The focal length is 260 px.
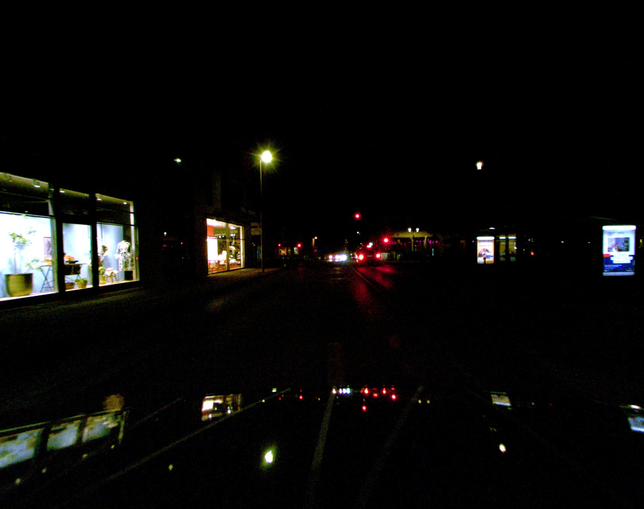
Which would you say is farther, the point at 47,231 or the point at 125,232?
the point at 125,232

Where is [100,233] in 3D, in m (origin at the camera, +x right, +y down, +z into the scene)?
(-8.37, -0.80, 10.29)

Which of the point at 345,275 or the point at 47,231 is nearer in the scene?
the point at 47,231

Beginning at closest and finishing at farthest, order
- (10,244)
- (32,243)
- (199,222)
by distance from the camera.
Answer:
(10,244) → (32,243) → (199,222)

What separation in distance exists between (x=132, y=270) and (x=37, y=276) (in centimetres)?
273

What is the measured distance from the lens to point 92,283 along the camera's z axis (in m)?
9.07

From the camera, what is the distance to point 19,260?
7884mm

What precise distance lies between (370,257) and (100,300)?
19041 millimetres

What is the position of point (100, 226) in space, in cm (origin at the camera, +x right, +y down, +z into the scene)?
(-833, -104, 1024)

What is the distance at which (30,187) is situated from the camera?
25.3ft

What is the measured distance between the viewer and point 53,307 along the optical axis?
7.85 metres

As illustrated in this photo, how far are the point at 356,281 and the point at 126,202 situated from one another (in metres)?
10.5

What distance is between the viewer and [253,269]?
21945 mm

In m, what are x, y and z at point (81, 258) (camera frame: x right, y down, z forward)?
(-8.46, 0.16, 9.60)

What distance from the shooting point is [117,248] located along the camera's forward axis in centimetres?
1057

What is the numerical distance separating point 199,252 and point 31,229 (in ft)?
24.5

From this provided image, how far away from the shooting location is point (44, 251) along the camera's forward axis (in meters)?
8.49

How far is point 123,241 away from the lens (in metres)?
11.9

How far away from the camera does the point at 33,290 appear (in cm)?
810

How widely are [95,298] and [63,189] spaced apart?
358cm

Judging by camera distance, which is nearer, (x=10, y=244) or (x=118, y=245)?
(x=10, y=244)

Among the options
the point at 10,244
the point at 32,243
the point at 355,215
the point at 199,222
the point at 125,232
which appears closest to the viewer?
the point at 10,244

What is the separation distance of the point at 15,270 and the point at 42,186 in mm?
2673
